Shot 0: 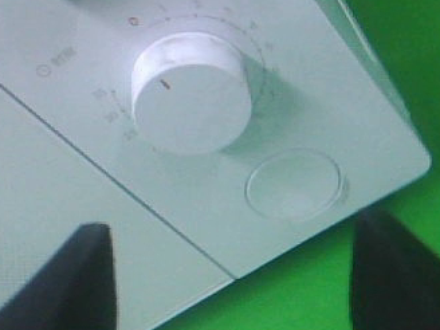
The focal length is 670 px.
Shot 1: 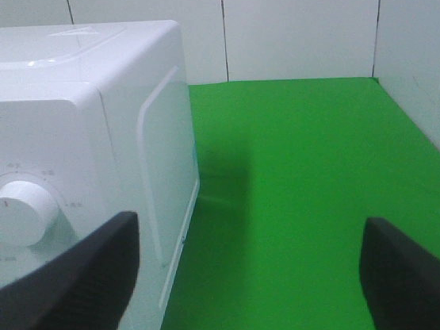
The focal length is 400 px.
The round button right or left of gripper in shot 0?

right

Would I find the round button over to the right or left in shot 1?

left

